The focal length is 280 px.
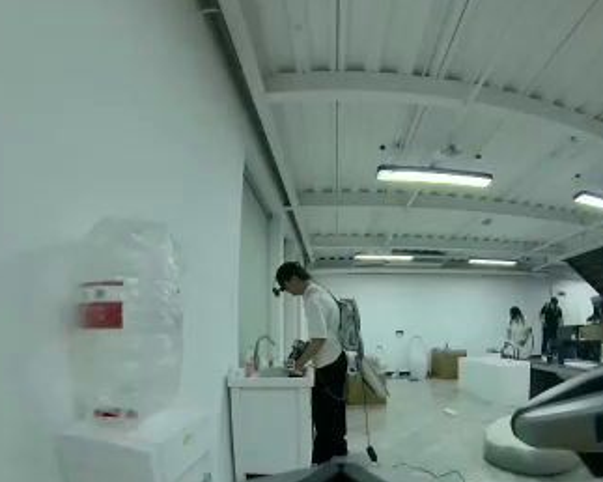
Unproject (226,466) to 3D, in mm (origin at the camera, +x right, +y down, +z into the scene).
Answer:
(-465, 1227, 1238)

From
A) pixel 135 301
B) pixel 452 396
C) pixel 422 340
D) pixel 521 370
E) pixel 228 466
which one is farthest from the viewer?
pixel 422 340

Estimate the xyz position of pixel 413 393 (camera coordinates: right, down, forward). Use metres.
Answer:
(1.770, 2.334, 3.752)

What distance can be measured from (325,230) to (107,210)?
3.971m

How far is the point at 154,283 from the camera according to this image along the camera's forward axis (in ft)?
2.028

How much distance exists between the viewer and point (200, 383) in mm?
1181

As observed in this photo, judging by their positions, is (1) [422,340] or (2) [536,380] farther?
(1) [422,340]

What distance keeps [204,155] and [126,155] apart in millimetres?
632

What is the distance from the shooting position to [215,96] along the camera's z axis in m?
1.643

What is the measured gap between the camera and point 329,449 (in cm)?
170.7

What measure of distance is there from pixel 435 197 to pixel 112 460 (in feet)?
12.922

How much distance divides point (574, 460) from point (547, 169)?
2939mm

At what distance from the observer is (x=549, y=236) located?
12.799ft

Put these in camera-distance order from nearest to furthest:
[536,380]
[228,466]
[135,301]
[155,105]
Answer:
[135,301] → [155,105] → [228,466] → [536,380]

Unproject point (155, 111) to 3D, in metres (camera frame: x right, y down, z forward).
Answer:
(-0.552, -0.518, 1.057)

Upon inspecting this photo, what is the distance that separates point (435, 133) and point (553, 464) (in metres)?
2.879

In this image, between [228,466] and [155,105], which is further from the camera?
[228,466]

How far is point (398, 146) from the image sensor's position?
2.766 meters

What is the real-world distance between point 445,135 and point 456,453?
285.5 centimetres

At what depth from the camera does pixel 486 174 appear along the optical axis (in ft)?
8.046

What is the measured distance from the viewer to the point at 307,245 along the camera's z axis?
180.57 inches

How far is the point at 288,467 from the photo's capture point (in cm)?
128.4
